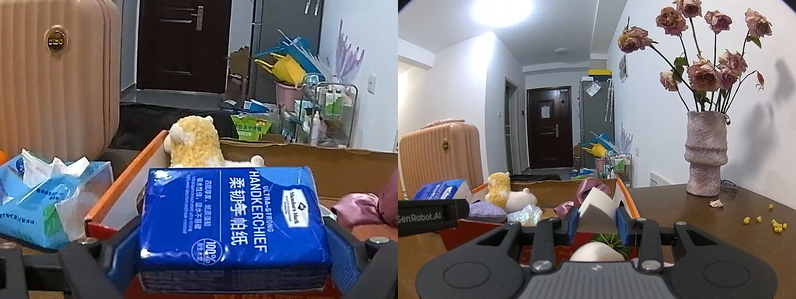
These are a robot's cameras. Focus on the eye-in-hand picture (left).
Is the blue handkerchief tissue pack @ (232, 223)'s width bigger than 30mm? Return a boolean.

True

What's the z-distance of the pink suitcase @ (16, 70) from the camera? [mm]

The camera is 379mm from the pink suitcase @ (16, 70).

Farther one, the blue handkerchief tissue pack @ (232, 223) or the light blue wipes pack @ (41, 199)?

The light blue wipes pack is further away.

